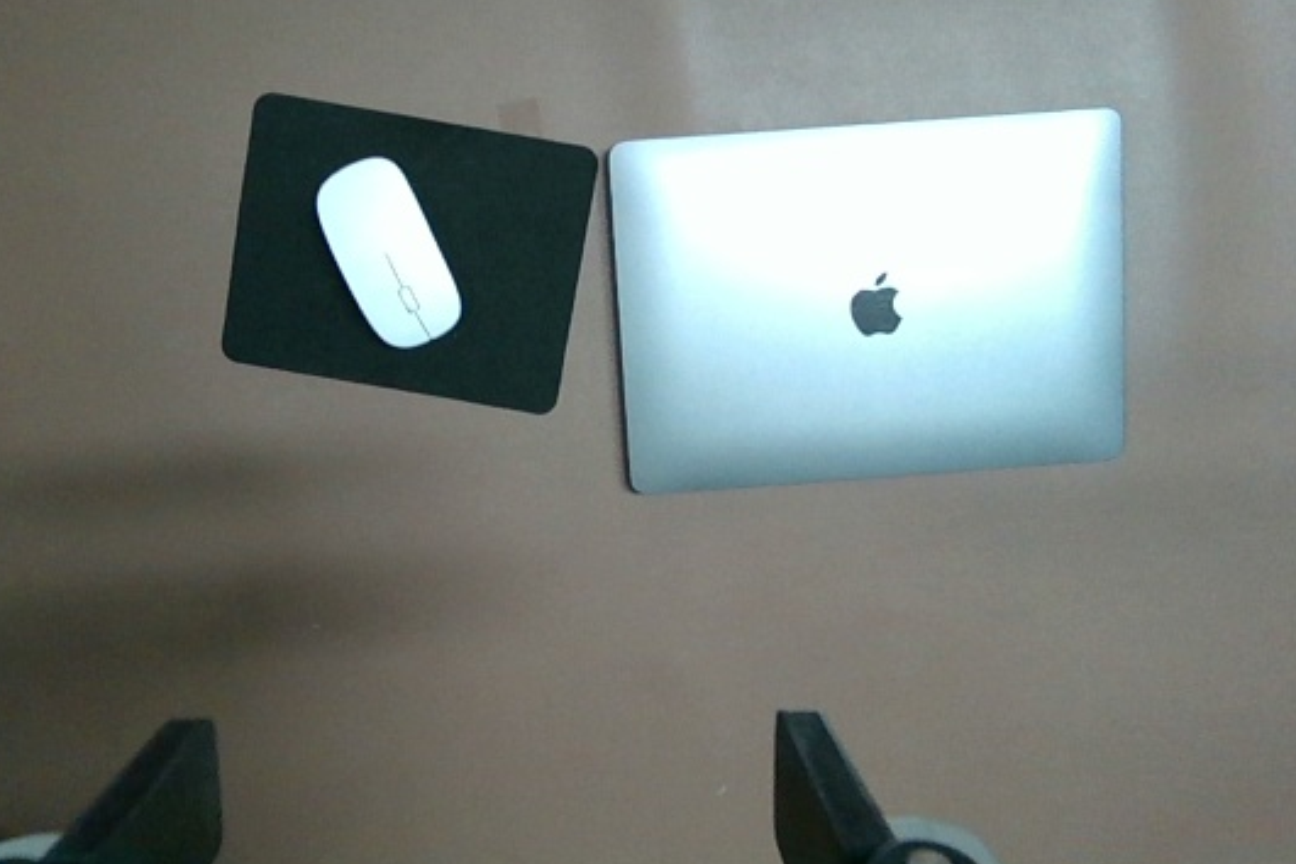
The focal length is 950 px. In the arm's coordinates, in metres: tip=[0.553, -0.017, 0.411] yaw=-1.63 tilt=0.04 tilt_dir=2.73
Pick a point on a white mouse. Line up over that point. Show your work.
White mouse: at (377, 233)
Going straight down, the gripper lands at: (555, 395)
Offset right in the image: about -0.100 m
Offset up in the image: about 0.099 m
Image right, in the arm's axes = (cos(yaw), sin(yaw)) = (cos(-1.63), sin(-1.63)) = (-0.059, -0.998)
Image up, in the arm's axes = (-sin(yaw), cos(yaw)) = (0.998, -0.059)
Move = offset right * image right + offset up * image up = -0.100 * (-0.059, -0.998) + 0.099 * (0.998, -0.059) = (0.105, 0.094) m
Target = tip + move = (0.553, -0.017) + (0.105, 0.094) = (0.658, 0.077) m
Distance to move = sqrt(0.105^2 + 0.094^2) = 0.141 m
Already lined up (within 0.02 m)? 0.141 >= 0.02, so no
